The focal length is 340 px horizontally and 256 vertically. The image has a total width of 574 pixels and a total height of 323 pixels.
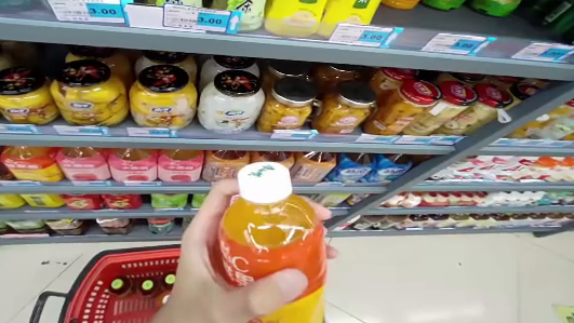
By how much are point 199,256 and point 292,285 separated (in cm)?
6.7

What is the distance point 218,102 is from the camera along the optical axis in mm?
508

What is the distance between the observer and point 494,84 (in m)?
0.637

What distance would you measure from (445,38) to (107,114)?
499mm

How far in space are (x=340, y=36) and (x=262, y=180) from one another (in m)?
0.264

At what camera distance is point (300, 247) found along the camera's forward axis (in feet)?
0.738

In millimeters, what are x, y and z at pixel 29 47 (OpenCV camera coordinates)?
(-448, -251, 511)

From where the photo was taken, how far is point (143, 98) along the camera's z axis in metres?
0.480

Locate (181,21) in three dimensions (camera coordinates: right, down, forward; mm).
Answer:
(-109, -187, 312)

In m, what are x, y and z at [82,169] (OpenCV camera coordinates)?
(-0.415, 0.023, 0.690)

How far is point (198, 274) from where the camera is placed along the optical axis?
9.43 inches

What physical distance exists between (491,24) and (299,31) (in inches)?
14.99

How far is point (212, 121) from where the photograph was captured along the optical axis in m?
0.555

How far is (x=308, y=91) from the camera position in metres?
0.538

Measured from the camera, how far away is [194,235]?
247 millimetres

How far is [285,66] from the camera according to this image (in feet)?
1.844
